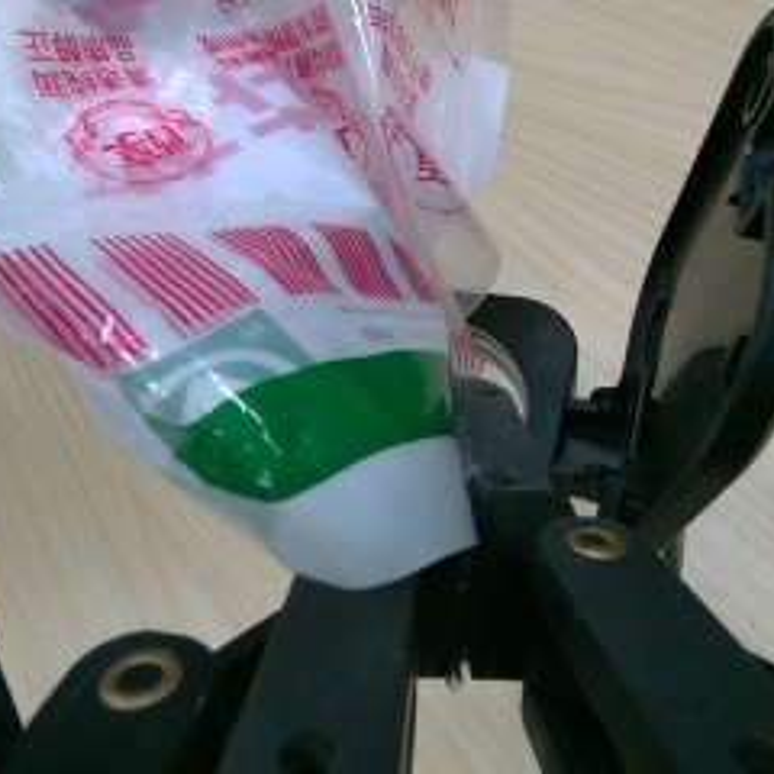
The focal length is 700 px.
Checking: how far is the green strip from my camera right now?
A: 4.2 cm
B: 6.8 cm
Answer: B
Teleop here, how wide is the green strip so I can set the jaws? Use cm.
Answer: 1.0 cm
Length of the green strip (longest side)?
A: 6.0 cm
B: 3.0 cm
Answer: B
